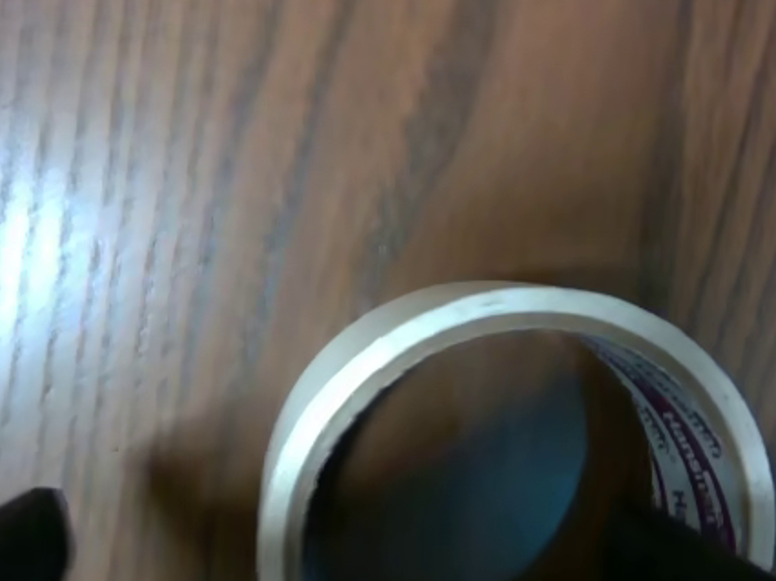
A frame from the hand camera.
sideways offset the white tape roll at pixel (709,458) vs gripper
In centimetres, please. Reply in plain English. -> The lateral move that lines the hand up with the white tape roll at pixel (709,458) is 7.1 cm to the right.
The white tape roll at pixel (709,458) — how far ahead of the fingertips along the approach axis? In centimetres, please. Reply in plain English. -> Moving straight along its axis, the tool tip reaches the level of the white tape roll at pixel (709,458) after 1.4 cm.
